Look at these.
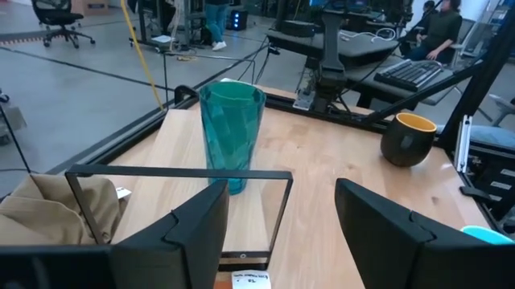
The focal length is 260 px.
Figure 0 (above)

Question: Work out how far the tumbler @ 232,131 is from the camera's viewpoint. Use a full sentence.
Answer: Along the camera's viewing axis, the tumbler @ 232,131 is 13 in out.

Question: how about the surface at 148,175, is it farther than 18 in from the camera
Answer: no

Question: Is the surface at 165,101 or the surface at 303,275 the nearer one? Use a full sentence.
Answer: Between the surface at 165,101 and the surface at 303,275, the one more in the foreground is the surface at 303,275.

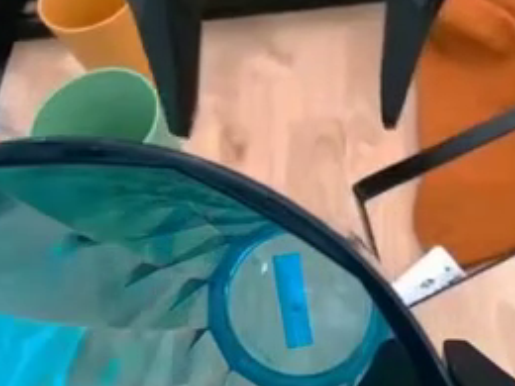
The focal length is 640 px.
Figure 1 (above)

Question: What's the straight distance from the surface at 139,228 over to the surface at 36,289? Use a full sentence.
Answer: The surface at 139,228 and the surface at 36,289 are 1 in apart.

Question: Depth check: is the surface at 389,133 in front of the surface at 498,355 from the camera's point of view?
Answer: no

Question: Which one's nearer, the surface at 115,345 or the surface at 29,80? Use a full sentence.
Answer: Depth-wise, of the surface at 115,345 and the surface at 29,80, the nearer is the surface at 115,345.

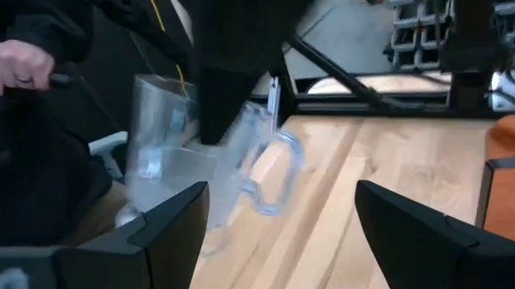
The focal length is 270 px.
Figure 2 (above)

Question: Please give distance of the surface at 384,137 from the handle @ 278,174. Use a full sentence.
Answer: Measured point to point, the surface at 384,137 and the handle @ 278,174 are 8 in apart.

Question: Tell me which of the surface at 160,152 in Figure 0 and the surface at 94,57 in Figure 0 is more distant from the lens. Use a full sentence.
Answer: Of the two, the surface at 160,152 in Figure 0 and the surface at 94,57 in Figure 0, the farther is the surface at 94,57 in Figure 0.

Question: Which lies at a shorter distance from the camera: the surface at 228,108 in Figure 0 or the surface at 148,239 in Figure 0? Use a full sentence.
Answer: Depth-wise, of the surface at 228,108 in Figure 0 and the surface at 148,239 in Figure 0, the nearer is the surface at 148,239 in Figure 0.

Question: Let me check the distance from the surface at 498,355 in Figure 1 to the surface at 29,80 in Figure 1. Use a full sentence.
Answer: The vector from the surface at 498,355 in Figure 1 to the surface at 29,80 in Figure 1 has a length of 20 in.

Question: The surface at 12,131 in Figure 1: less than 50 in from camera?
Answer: yes

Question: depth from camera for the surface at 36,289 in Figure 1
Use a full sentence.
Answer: The camera is separated from the surface at 36,289 in Figure 1 by 6 in.

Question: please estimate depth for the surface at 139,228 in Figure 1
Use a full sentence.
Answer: Seen from the camera, the surface at 139,228 in Figure 1 lies at a depth of 5 in.

